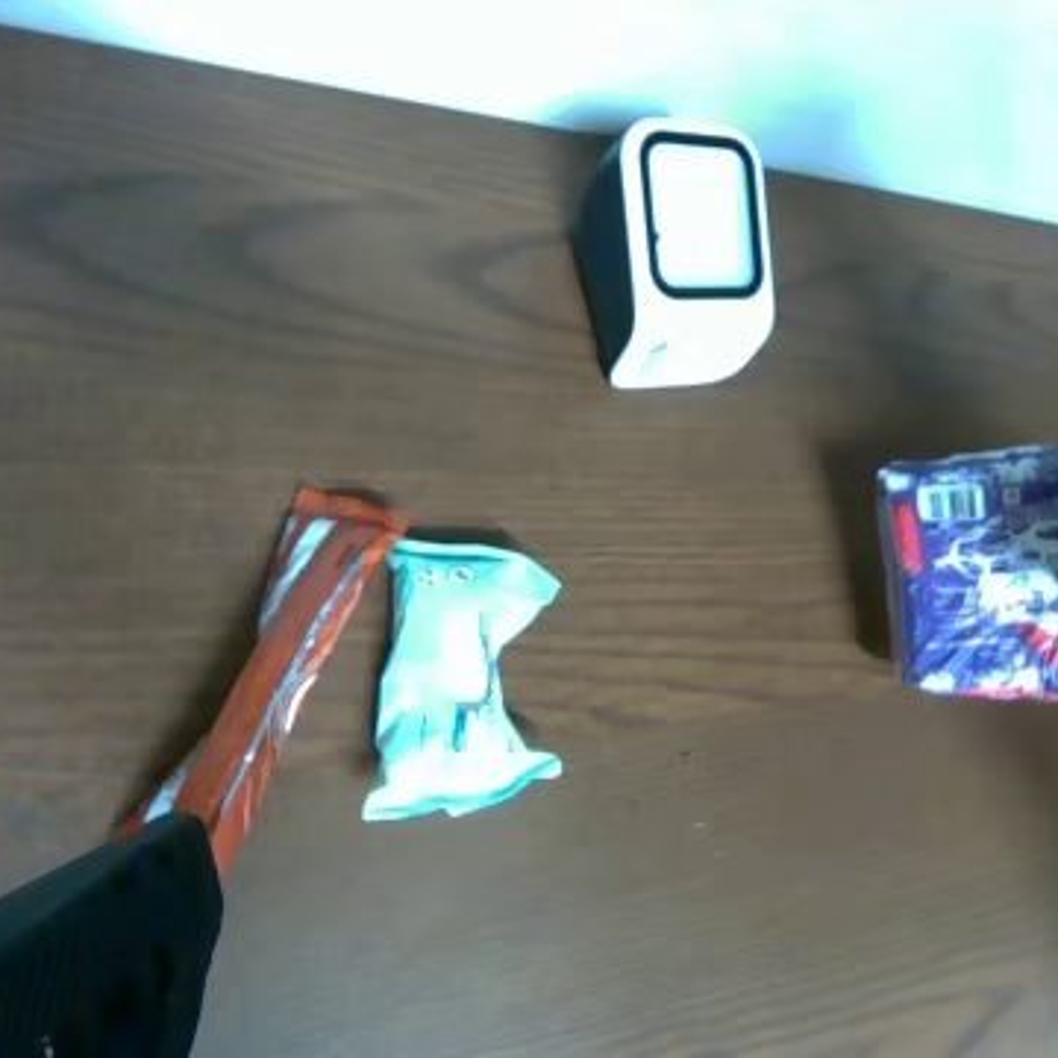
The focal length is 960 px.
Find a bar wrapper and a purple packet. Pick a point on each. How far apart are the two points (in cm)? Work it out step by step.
Bar wrapper: at (345, 530), depth ≈ 41.5 cm
Purple packet: at (1003, 633), depth ≈ 47.4 cm
Gap across the image ≈ 31.1 cm
Depth gap = 47.4 − 41.5 = 5.9 cm
Straight-line distance = √(gap across the image² + depth gap²) = √(31.1² + 5.9²) = 31.7 cm
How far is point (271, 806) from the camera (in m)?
0.391
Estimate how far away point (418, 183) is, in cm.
50.9
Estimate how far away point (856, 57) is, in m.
0.554
